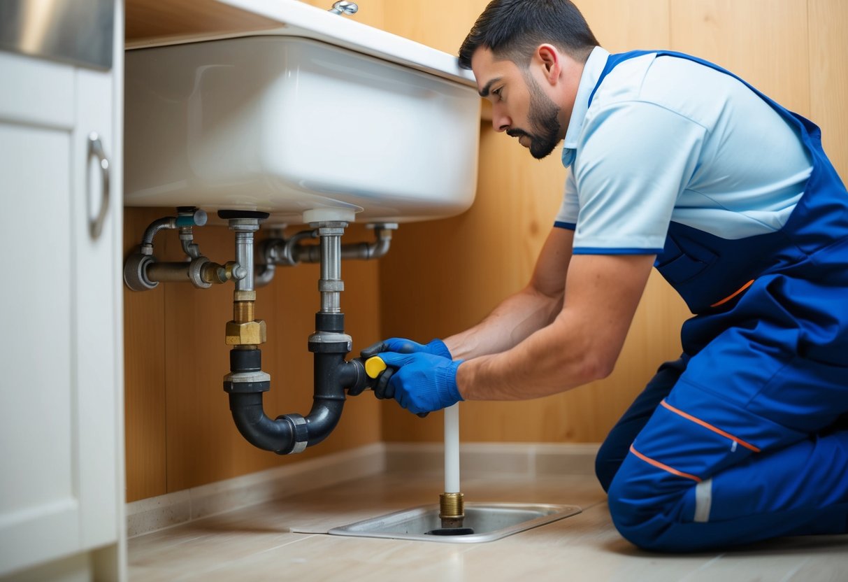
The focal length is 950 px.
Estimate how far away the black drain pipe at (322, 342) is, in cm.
126.6
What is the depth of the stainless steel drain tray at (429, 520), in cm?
141.4
